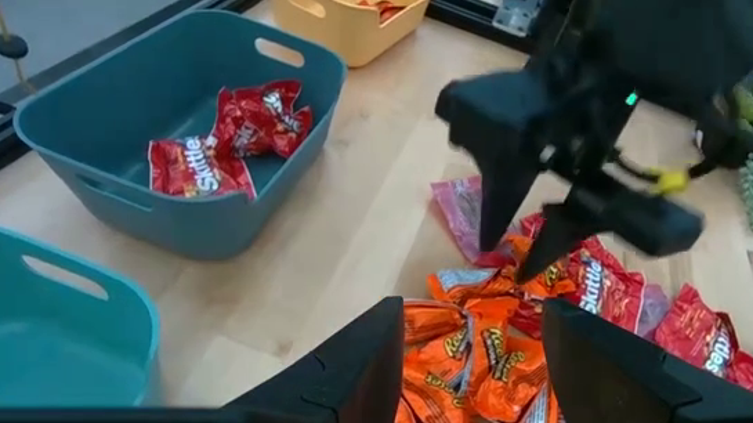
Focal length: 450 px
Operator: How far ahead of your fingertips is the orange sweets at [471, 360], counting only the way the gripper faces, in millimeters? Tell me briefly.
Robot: 152 mm forward.
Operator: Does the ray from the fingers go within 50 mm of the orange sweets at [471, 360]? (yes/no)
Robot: No
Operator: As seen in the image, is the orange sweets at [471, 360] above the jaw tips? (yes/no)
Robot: No.
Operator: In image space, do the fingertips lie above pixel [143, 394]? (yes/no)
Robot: Yes.
